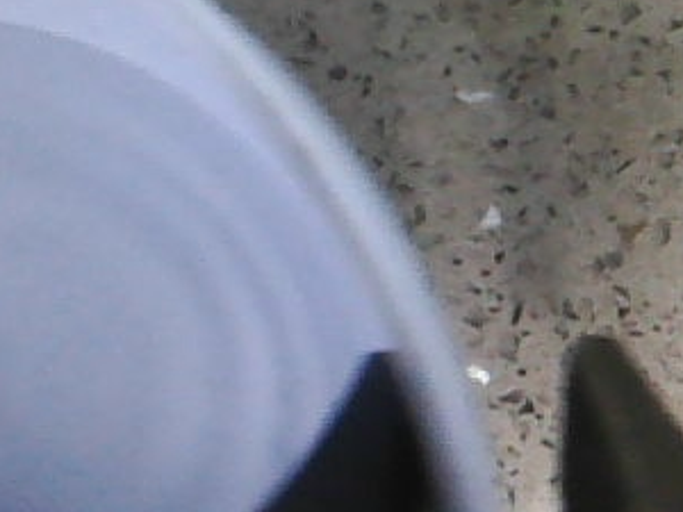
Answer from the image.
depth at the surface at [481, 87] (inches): 5.7
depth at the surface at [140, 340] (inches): 6.1
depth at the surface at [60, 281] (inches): 6.2
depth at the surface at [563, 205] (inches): 5.7
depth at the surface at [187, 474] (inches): 6.2
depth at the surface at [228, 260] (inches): 5.9
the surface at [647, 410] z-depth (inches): 3.8
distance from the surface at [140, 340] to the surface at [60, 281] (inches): 0.5
